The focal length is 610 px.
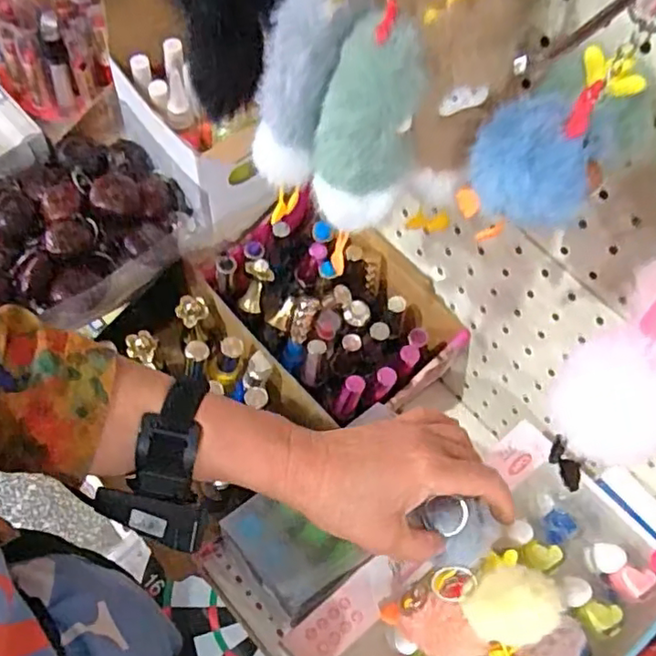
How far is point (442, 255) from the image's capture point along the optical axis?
54.7 centimetres

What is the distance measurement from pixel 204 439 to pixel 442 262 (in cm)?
28.3

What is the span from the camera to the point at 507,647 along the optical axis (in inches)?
15.67

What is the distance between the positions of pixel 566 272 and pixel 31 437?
0.364 m

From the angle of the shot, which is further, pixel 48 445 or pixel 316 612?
pixel 316 612

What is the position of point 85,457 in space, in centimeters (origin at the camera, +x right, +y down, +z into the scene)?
(-14.5, 7.7, 34.1)

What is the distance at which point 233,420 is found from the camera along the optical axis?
0.360 meters

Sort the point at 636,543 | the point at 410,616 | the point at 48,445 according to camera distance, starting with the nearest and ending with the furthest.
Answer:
the point at 48,445 → the point at 410,616 → the point at 636,543

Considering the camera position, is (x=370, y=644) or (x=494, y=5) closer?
(x=494, y=5)

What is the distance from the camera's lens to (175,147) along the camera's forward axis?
0.543 meters

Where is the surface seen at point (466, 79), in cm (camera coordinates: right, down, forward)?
(6.2, -11.1, 34.2)

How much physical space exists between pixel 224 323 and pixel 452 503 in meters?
0.279

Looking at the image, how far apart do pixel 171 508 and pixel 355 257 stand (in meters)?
0.325

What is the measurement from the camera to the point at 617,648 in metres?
0.433

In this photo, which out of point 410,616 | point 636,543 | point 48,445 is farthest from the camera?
point 636,543

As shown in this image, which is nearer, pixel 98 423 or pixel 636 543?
pixel 98 423

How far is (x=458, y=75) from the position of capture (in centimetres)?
33.9

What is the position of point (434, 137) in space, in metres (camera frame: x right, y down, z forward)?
(0.051, -0.092, 0.362)

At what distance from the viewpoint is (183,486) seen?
1.175 ft

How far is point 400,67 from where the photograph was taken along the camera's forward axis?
1.036 feet

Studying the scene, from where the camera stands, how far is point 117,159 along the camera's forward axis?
1.949 ft

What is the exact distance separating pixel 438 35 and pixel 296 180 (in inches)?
3.93

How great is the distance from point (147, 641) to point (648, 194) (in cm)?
39.3
